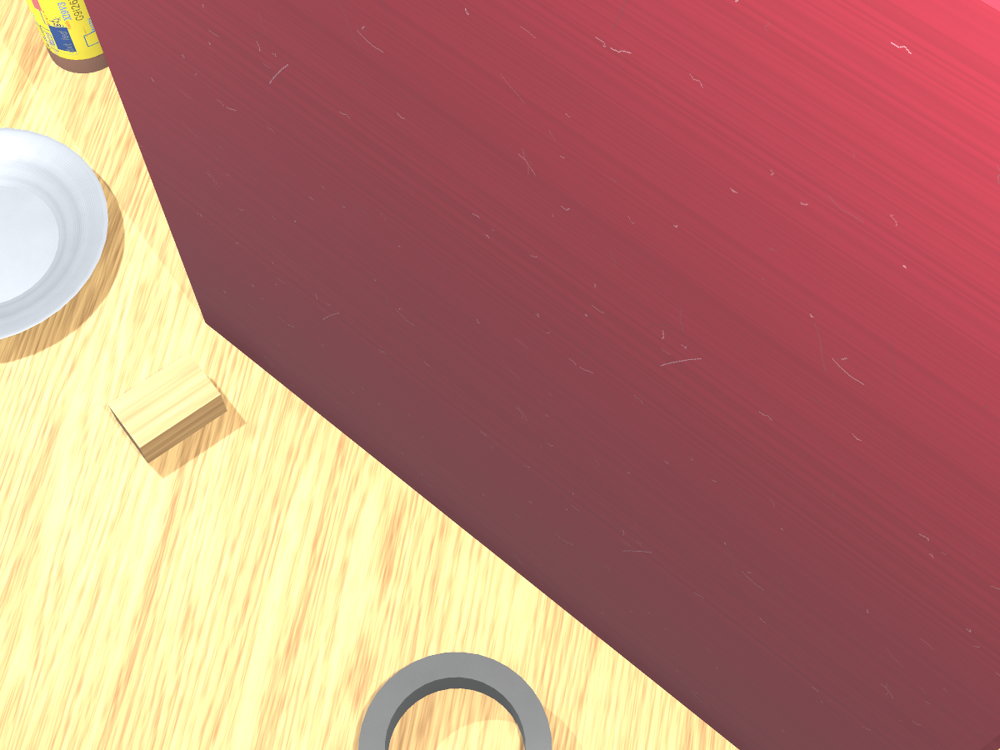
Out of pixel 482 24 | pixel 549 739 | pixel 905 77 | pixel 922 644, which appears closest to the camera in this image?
pixel 905 77

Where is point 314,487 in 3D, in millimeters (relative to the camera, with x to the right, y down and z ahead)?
(-111, 67, 897)

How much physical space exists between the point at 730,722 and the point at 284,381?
13.22 inches

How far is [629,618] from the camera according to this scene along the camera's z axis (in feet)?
2.590

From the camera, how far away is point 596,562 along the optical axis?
0.758 meters

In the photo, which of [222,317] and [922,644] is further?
[222,317]

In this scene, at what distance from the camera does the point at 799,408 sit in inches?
19.43

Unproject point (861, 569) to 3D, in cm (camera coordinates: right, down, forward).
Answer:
(13.3, 7.2, 55.1)

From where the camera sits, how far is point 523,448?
0.709 metres

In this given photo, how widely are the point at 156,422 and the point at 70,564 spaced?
0.096m

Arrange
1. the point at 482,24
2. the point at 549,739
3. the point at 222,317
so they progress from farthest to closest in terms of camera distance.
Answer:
the point at 222,317 > the point at 549,739 > the point at 482,24

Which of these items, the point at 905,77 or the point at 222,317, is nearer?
the point at 905,77

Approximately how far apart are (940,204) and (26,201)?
0.750 m

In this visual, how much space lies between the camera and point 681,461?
23.30 inches

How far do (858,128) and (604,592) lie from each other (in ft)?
1.492

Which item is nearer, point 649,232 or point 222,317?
point 649,232

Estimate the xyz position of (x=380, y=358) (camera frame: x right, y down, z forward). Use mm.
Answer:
(-61, -8, 758)

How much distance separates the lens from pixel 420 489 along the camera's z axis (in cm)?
88.6

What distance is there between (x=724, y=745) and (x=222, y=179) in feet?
1.344

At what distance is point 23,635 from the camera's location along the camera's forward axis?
0.857 m

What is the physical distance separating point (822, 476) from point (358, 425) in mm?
408

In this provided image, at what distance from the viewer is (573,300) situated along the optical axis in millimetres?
552

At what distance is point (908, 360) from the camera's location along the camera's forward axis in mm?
428
